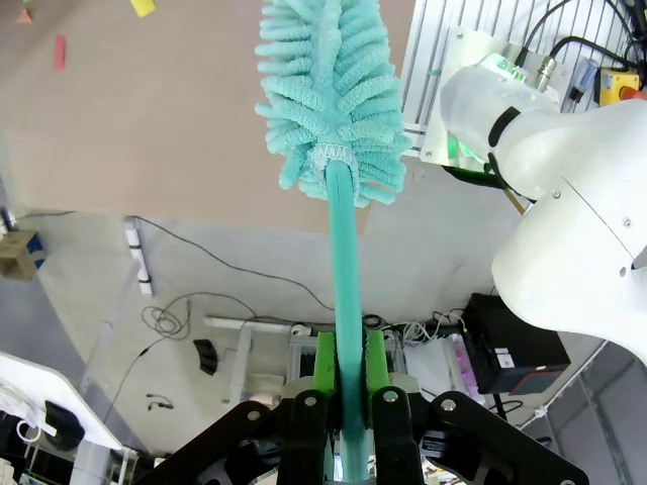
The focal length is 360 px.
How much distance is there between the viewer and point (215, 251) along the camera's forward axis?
1.681m

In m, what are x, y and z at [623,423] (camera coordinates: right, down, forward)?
(2.539, 1.441, 2.198)

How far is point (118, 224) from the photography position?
1.561 m

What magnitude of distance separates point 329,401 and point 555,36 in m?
0.663

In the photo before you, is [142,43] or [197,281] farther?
[197,281]

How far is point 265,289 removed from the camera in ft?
6.066

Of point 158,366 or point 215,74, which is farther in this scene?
point 158,366

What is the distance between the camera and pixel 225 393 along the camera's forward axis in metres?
2.552

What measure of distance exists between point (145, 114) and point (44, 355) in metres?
2.919

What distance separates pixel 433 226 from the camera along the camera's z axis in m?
1.626

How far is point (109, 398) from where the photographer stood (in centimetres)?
273.2

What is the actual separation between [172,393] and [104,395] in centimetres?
80.2

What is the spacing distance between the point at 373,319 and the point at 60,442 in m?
1.676

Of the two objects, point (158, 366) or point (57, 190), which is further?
point (158, 366)

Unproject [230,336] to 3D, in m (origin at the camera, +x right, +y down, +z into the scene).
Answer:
(-0.596, 0.472, 2.097)

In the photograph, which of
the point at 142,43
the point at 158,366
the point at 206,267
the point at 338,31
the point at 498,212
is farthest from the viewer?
the point at 158,366

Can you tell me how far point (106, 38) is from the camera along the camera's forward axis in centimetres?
33.8

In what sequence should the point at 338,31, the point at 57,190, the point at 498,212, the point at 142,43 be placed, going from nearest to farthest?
the point at 338,31
the point at 142,43
the point at 57,190
the point at 498,212

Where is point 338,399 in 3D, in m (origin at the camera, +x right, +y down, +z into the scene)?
(0.003, 0.050, 0.122)

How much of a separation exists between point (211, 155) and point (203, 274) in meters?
1.421

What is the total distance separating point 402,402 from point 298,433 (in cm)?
3.3

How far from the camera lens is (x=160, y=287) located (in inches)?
71.97

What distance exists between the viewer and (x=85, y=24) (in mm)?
319
